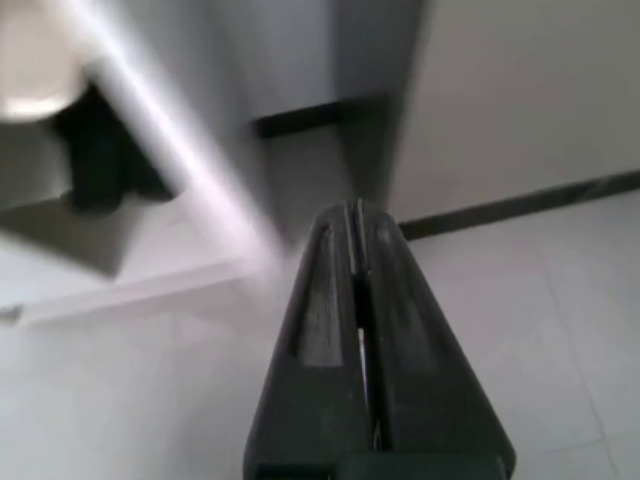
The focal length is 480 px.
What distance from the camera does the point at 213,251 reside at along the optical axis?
858 millimetres

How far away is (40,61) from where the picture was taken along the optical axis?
14.62 inches

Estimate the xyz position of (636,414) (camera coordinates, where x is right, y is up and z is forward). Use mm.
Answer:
(595, -329, 904)

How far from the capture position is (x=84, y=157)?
0.588m

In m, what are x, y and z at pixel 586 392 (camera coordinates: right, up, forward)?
(0.505, -0.290, 0.914)

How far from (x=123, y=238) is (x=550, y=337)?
0.819 meters

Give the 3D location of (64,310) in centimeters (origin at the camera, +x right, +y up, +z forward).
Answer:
(-49.3, -13.7, 92.6)

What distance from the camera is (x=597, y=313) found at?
938 mm

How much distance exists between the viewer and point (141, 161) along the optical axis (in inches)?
23.48

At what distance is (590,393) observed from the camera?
913 mm

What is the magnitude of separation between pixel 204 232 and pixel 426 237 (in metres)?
0.444

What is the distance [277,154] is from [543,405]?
742 mm

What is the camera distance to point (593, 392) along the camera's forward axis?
91.4 centimetres

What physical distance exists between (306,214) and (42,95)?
27.33 inches

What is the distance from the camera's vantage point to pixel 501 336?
0.931 m

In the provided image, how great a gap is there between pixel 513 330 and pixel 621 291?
0.754 feet

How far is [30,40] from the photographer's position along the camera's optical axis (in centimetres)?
37.6
